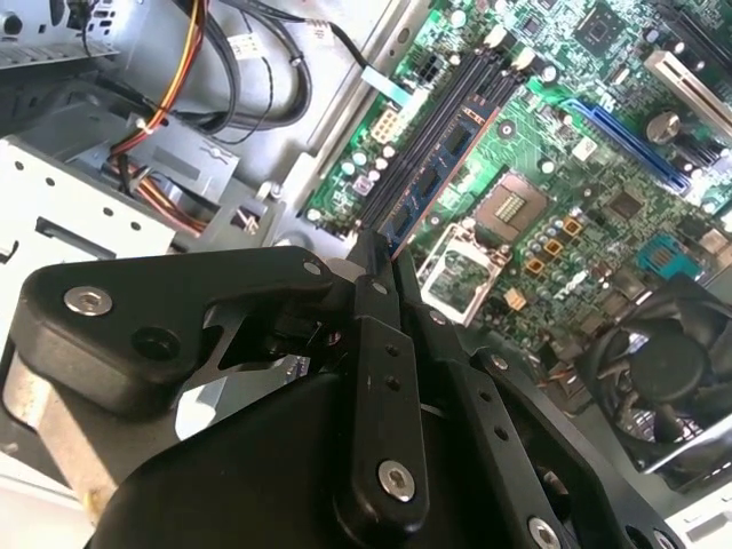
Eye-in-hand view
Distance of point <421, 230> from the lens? It's about 32.2 cm away.
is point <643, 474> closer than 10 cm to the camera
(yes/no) no
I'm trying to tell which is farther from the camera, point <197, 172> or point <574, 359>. Point <574, 359> is deeper.
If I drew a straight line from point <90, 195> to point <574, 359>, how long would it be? They're about 32.3 cm apart.
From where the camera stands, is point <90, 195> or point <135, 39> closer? Point <90, 195>, by the look of it.
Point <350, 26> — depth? Maybe 27.1 cm.
